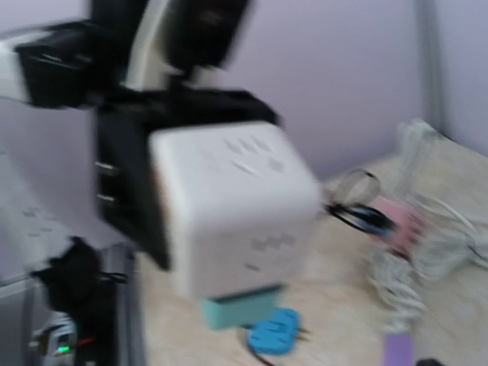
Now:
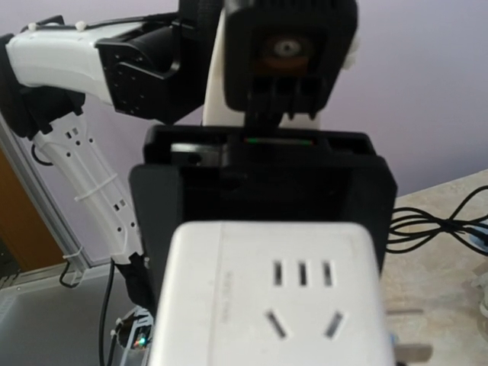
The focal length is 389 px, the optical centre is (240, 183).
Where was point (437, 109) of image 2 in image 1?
[321, 114]
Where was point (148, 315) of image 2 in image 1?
[64, 324]
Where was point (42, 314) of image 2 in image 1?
out of view
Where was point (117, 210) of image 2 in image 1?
[33, 217]
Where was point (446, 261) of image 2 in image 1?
[336, 245]
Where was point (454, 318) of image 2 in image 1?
[347, 291]
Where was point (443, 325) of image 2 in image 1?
[338, 298]
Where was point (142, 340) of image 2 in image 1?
[63, 348]
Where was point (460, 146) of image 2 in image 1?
[343, 147]
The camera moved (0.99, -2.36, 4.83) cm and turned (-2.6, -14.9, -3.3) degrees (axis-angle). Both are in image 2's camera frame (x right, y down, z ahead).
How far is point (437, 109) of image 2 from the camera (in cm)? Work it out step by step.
In image 1: (321, 114)
Lens distortion: too large to triangulate
Depth ≈ 63.9 cm
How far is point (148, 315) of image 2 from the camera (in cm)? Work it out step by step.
In image 1: (64, 324)
Lens distortion: too large to triangulate
Depth ≈ 60.7 cm
